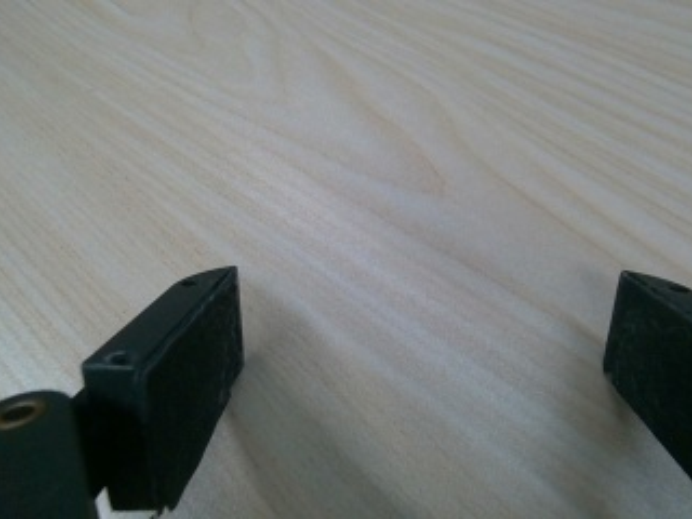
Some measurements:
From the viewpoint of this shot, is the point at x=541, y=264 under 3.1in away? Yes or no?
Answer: No
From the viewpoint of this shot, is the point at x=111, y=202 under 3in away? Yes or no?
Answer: No
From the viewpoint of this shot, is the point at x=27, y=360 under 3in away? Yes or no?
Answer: No
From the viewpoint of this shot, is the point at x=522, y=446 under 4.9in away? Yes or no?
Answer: Yes
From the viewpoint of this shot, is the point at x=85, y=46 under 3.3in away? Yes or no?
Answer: No
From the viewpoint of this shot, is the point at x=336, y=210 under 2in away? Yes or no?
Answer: No
